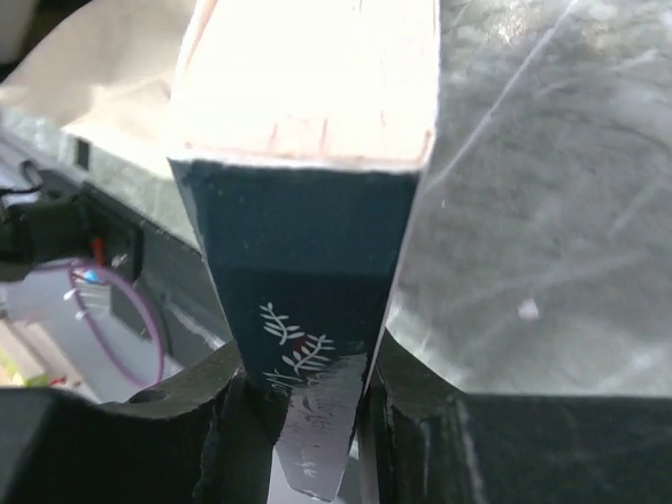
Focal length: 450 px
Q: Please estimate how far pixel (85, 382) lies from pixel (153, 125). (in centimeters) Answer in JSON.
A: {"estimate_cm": 40.3}
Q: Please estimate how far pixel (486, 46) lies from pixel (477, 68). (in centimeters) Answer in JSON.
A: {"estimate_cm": 1.0}
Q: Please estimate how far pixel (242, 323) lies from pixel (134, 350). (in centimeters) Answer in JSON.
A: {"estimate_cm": 44.4}
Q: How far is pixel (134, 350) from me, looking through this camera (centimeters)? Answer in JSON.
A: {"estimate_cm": 46.2}
